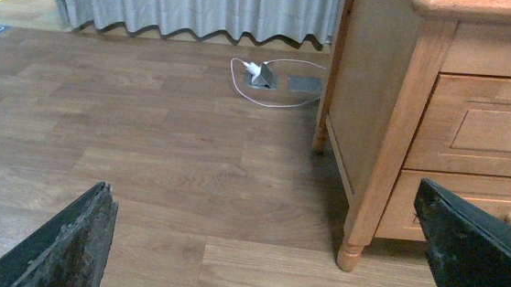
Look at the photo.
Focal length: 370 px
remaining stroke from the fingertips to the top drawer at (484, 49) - 31.7 cm.
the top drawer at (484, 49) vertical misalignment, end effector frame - Down: 6.5 cm.
